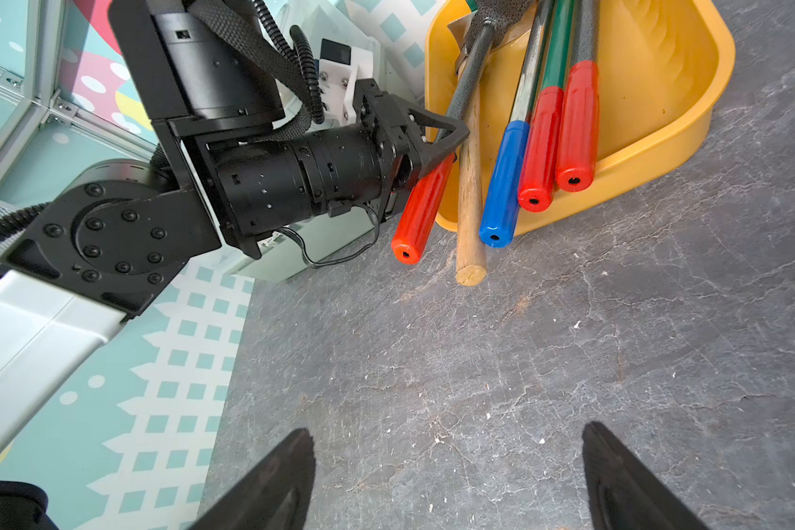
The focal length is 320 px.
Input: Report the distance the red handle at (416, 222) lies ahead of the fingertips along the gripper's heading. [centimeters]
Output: 15.9 centimeters
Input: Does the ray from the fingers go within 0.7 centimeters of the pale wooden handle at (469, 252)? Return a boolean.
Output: False
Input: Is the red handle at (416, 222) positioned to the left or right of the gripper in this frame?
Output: Left
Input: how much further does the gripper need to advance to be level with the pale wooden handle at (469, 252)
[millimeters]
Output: 156 millimeters
